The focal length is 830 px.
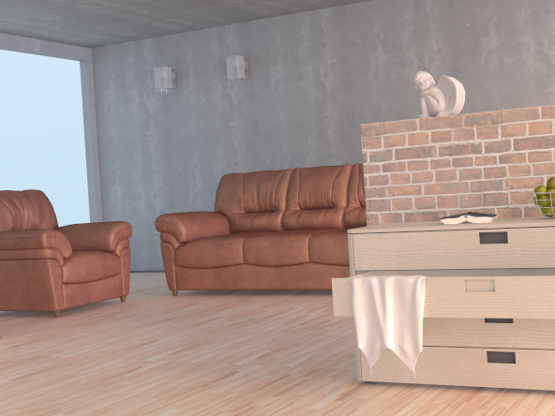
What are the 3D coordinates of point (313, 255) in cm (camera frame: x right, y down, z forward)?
(26, 34, 600)

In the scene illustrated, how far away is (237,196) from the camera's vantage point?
714 cm

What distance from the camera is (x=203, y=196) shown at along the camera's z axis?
858cm

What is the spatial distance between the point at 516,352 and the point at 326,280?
3.06 meters

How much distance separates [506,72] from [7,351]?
455 cm

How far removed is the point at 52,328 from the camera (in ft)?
17.8

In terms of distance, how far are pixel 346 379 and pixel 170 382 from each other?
2.50 feet

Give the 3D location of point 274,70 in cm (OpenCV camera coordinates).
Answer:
(-3, -134, 809)

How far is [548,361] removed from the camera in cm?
289

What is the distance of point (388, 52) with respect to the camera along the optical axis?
749 cm

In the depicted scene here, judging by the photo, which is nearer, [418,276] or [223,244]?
[418,276]

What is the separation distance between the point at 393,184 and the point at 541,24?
152 inches

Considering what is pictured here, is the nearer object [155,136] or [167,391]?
[167,391]

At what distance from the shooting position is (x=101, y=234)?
21.1 ft

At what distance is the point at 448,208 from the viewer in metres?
3.51

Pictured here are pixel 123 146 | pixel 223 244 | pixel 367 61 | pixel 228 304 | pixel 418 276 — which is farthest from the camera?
pixel 123 146

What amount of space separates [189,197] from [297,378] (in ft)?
17.5

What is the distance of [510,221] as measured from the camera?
3064mm

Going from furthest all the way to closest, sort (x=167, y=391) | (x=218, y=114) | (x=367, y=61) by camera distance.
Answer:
1. (x=218, y=114)
2. (x=367, y=61)
3. (x=167, y=391)

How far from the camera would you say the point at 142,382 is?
11.9 feet

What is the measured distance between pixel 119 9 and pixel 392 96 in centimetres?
255

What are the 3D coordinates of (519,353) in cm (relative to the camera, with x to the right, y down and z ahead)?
(87, 52, 294)

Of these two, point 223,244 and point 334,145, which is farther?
point 334,145
